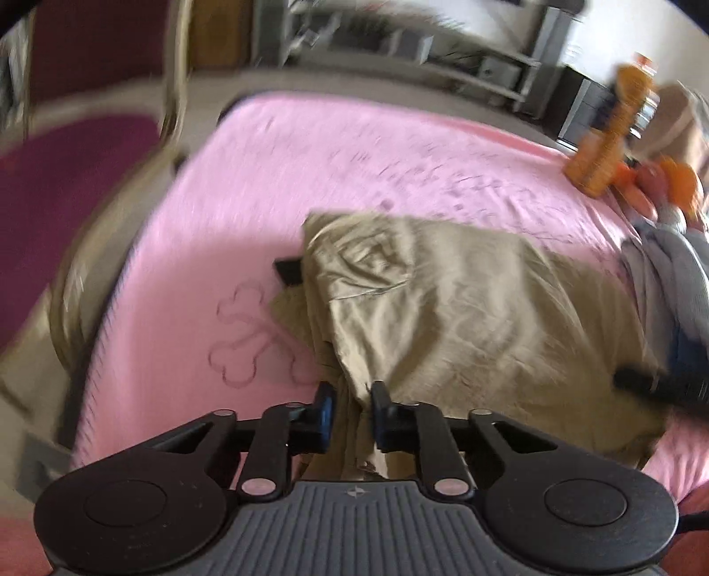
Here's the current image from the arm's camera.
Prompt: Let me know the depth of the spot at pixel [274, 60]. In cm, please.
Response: Somewhere near 166.2 centimeters.

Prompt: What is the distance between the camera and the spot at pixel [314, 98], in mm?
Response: It's about 454 millimeters away.

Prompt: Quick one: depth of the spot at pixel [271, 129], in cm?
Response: The camera is 37.4 centimeters from the spot at pixel [271, 129].

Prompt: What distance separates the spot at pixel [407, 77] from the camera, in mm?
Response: I'd say 1833 millimeters.

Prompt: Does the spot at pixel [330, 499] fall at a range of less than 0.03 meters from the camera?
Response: No.

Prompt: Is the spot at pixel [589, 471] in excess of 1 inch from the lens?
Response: Yes.

